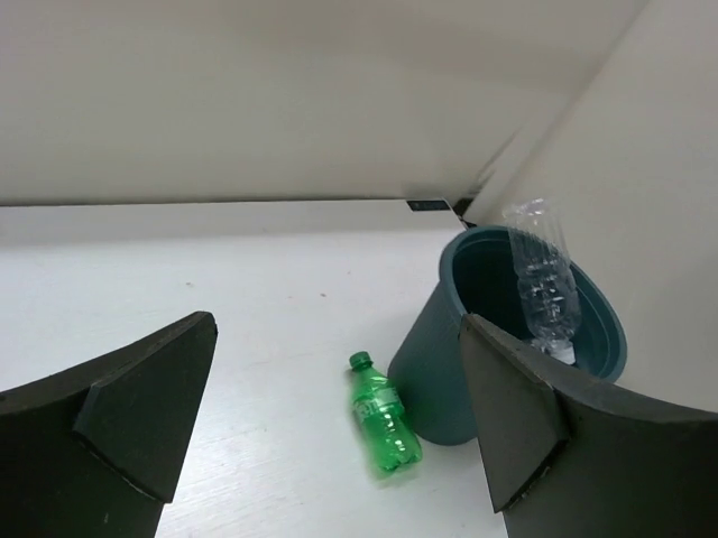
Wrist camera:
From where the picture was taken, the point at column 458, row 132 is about 81.5 cm away.
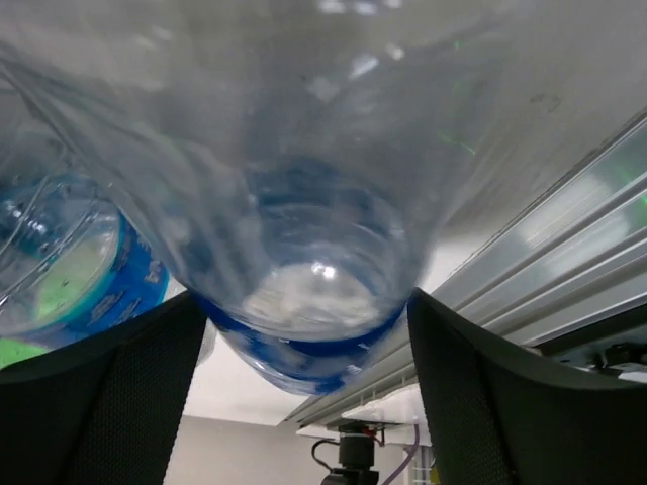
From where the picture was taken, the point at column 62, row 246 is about 12.6 cm away.
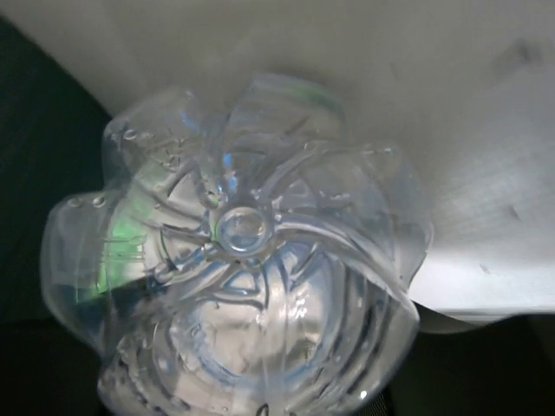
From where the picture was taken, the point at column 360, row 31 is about 6.1 cm away.
